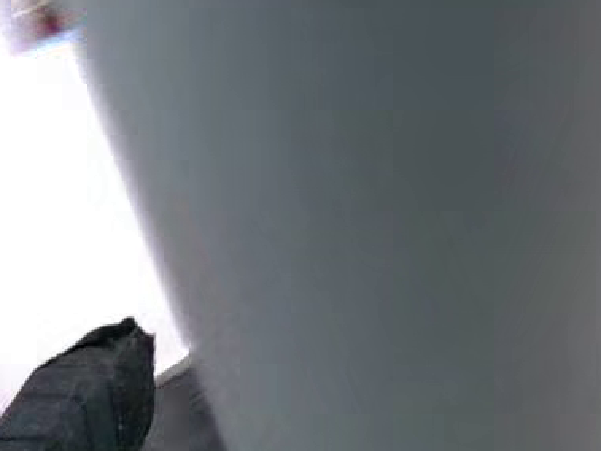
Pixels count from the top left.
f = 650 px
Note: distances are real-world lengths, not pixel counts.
The spot at pixel [566, 162] to the spot at pixel [45, 421], how far? Round it. Tell me briefly.
Answer:
Looks like 6 cm.
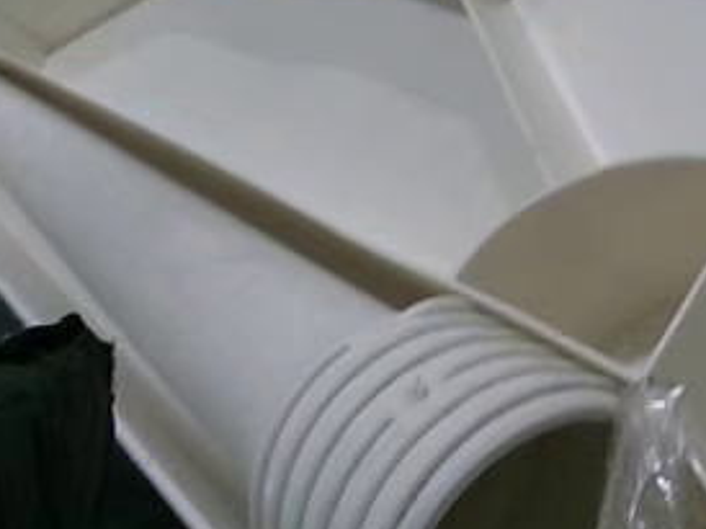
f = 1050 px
The spot at pixel [101, 354] to the spot at pixel [609, 411], how far? Round it. Tell me briefly.
Answer:
Looks like 6 cm.
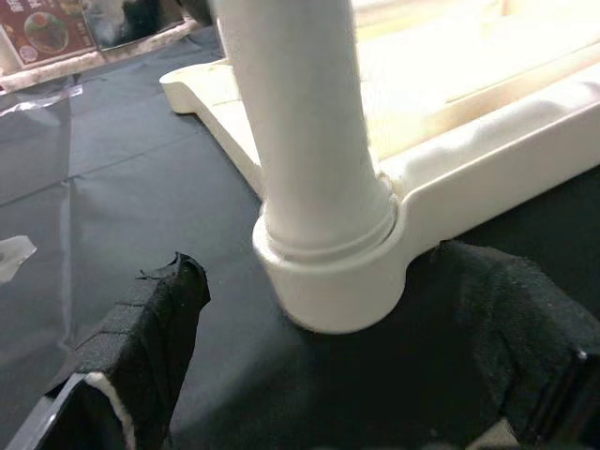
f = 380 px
The spot at pixel [398, 368] to the spot at pixel [251, 28], how far? Round it. Tell me briefly.
Answer:
Looks like 12 cm.
